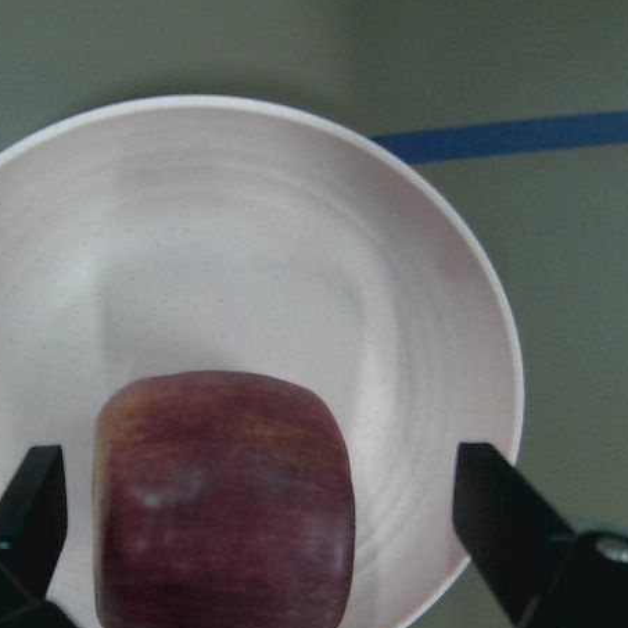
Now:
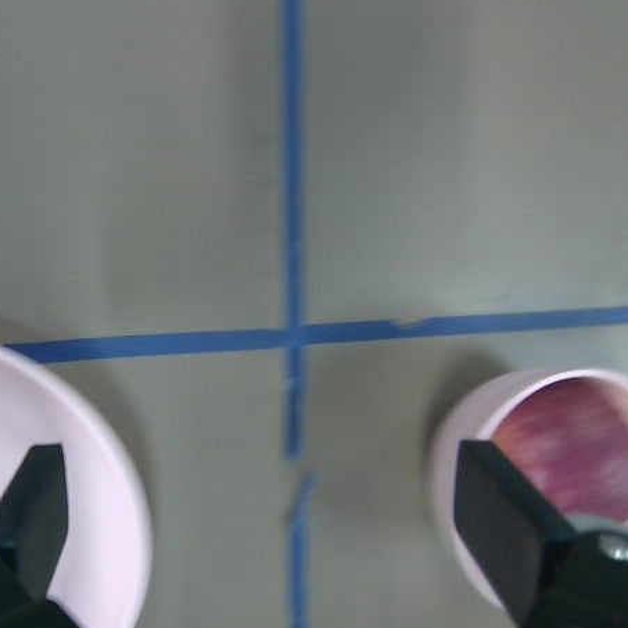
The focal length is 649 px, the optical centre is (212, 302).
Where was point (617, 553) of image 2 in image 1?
on the gripper
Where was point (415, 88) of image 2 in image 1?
out of view
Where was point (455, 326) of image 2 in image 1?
out of view
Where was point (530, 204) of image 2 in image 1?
out of view
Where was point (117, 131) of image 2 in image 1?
out of view
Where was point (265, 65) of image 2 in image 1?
out of view
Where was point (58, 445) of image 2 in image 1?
on the gripper
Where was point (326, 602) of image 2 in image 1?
out of view
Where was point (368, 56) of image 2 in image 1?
out of view
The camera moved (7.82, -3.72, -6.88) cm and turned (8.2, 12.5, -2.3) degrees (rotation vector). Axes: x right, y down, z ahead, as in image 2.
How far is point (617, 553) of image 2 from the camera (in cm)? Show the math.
Same point in image 1: it moves with the camera, so can't triangulate
Depth by eye ≈ 9.7 cm
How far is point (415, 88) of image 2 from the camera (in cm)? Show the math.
Same point in image 1: out of view, so can't triangulate
Depth by eye ≈ 29.9 cm
